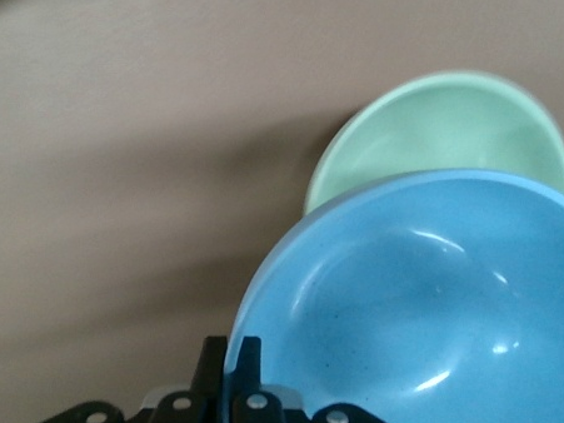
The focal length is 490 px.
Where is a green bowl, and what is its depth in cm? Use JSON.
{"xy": [450, 120], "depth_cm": 25.5}
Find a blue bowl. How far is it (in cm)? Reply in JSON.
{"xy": [459, 303], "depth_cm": 19.2}
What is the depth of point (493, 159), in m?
0.264
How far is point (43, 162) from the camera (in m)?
0.242
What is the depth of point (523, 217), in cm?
15.8
